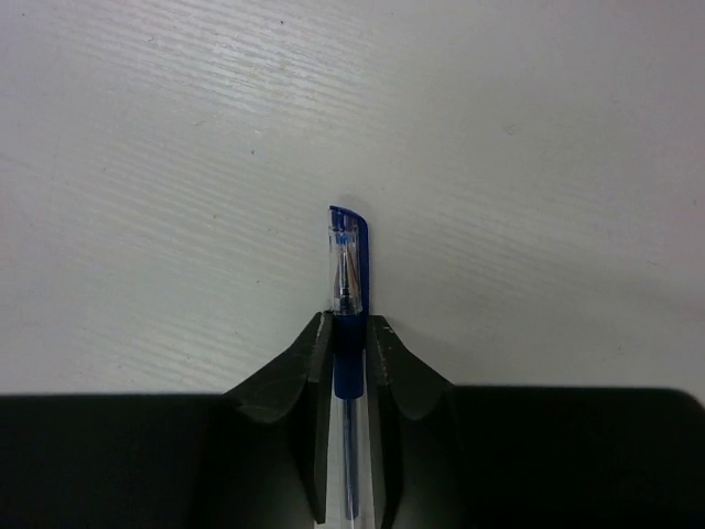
Question: the depth at pixel (664, 63)?
1. 3.9 centimetres 2. 5.9 centimetres 3. 13.6 centimetres 4. 9.0 centimetres
Answer: 3

Question: What is the distance between the camera and pixel (97, 71)?
1. 13.8 centimetres 2. 8.5 centimetres
Answer: 1

Question: Checking: how far is pixel (599, 110) from my camera right now?
1. 7.6 centimetres 2. 13.9 centimetres
Answer: 2

Question: How far off is pixel (508, 203) from pixel (356, 419)?
1. 43.9 centimetres 2. 9.1 centimetres 3. 96.4 centimetres 4. 20.0 centimetres
Answer: 2

Question: How far does pixel (664, 63) sit from pixel (644, 118)?
1. 1.7 centimetres 2. 3.4 centimetres
Answer: 1

Question: Checking: how far is pixel (489, 148) from my camera right now?
1. 108.2 centimetres 2. 14.1 centimetres 3. 27.8 centimetres 4. 54.9 centimetres
Answer: 2

Question: is the camera less than 10 centimetres away from pixel (508, 203)
1. Yes 2. No
Answer: 2

